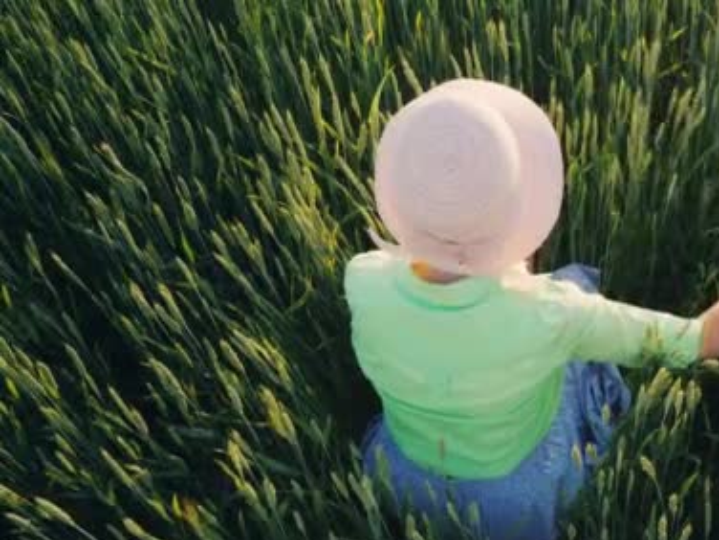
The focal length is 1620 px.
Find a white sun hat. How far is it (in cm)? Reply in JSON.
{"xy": [469, 179], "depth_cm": 262.0}
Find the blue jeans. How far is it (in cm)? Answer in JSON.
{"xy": [532, 479], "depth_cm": 309.4}
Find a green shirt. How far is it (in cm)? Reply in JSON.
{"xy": [490, 355], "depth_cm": 286.1}
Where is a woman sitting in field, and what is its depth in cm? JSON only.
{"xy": [505, 322], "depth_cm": 285.6}
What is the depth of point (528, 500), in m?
3.089
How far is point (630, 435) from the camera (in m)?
2.967
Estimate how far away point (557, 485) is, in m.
3.097
